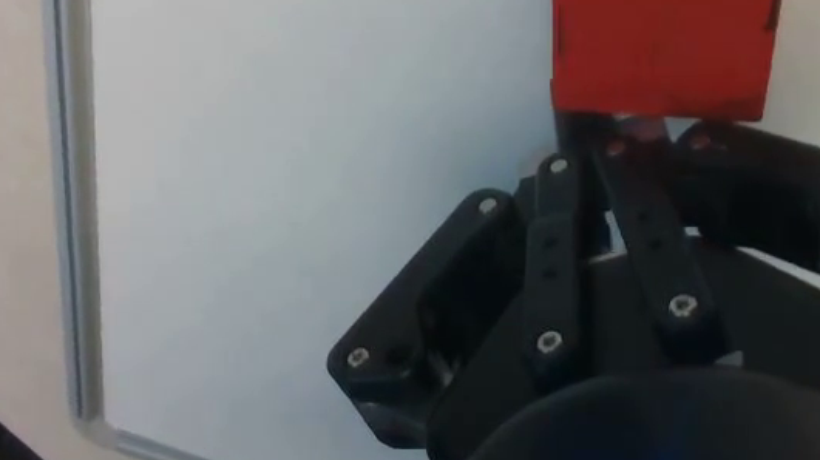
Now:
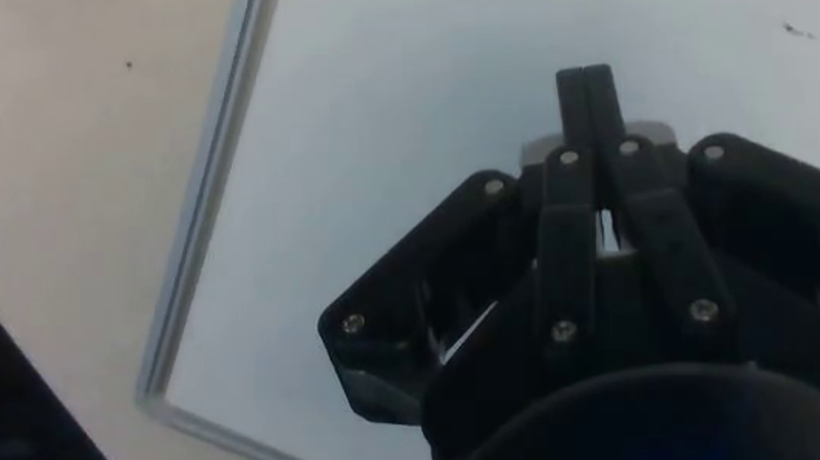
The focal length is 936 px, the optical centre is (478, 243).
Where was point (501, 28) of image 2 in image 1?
out of view
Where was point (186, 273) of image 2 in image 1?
[81, 281]
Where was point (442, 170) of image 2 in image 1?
[353, 127]
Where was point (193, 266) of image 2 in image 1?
[88, 271]
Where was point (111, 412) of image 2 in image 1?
[57, 437]
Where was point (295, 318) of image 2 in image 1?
[223, 323]
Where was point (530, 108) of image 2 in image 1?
[448, 31]
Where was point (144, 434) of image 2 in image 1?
[98, 458]
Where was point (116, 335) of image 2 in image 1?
[34, 355]
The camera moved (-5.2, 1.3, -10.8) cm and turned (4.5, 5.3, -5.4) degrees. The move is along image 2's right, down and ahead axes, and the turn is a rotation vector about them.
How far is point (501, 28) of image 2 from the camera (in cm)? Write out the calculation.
Same point in image 1: out of view, so can't triangulate
Depth by eye ≈ 37.7 cm
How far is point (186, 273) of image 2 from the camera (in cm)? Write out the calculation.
Same point in image 1: (81, 281)
Lens distortion: small
Corrected for the turn = (81, 281) rotated by (-4.5, -5.3, 5.4) degrees = (-33, 315)
Disparity in x = -33 - 186 = -219 px
Pixels from centre = -33 - 478 = -511 px
Depth = (focal length * move right - pixels from centre * move ahead) / disparity = (936 * (-5.2) - (-511) * (-10.8)) / (-219) = (-4867.2 - 5518.8) / (-219) = -10386 / (-219) = 47.4 cm
